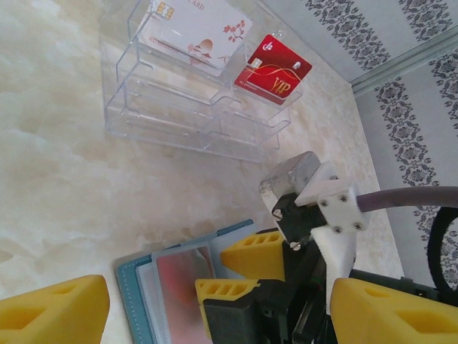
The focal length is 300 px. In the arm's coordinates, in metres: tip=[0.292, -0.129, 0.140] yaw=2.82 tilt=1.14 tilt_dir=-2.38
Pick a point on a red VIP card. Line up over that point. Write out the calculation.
Red VIP card: pixel (271, 72)
Spot straight below the gripper: (66, 310)
Offset right in the picture ~ 0.119 m
Offset up in the picture ~ 0.226 m
Picture right, in the arm's axes = (cos(yaw), sin(yaw)) = (cos(2.82), sin(2.82)) = (-0.949, 0.316)
Picture up, in the arm's axes = (-sin(yaw), cos(yaw)) = (-0.316, -0.949)
Move = offset right * picture right + offset up * picture up = 0.119 * (-0.949, 0.316) + 0.226 * (-0.316, -0.949) = (-0.184, -0.177) m
Goal = tip + move = (0.292, -0.129) + (-0.184, -0.177) = (0.108, -0.306) m
Distance to move = sqrt((-0.184)**2 + (-0.177)**2) = 0.255 m
Lined up before moving (within 0.02 m)? 0.255 >= 0.02, so no
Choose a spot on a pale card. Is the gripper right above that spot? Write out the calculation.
Pale card: pixel (196, 26)
Spot straight below the gripper: (66, 310)
Offset right in the picture ~ 0.019 m
Offset up in the picture ~ 0.198 m
Picture right, in the arm's axes = (cos(yaw), sin(yaw)) = (cos(2.82), sin(2.82)) = (-0.949, 0.316)
Picture up, in the arm's axes = (-sin(yaw), cos(yaw)) = (-0.316, -0.949)
Move = offset right * picture right + offset up * picture up = 0.019 * (-0.949, 0.316) + 0.198 * (-0.316, -0.949) = (-0.081, -0.182) m
Goal = tip + move = (0.292, -0.129) + (-0.081, -0.182) = (0.211, -0.311) m
Distance to move = sqrt((-0.081)**2 + (-0.182)**2) = 0.199 m
Lined up (within 0.02 m)? 0.199 >= 0.02, so no
